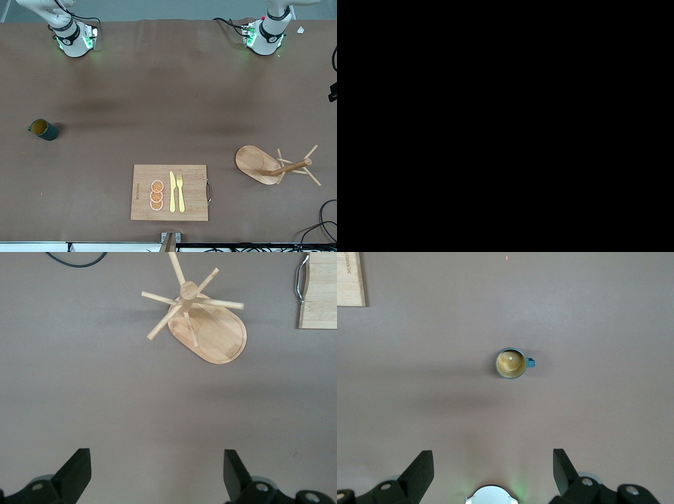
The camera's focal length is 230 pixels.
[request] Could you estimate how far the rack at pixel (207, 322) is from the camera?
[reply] 58.2 centimetres
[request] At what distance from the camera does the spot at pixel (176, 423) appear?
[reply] 64.1 centimetres
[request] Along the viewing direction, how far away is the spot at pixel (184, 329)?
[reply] 58.7 centimetres
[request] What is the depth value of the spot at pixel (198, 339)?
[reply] 59.0 centimetres
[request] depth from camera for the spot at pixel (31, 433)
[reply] 65.5 centimetres
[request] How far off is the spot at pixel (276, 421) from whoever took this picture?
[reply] 63.4 centimetres
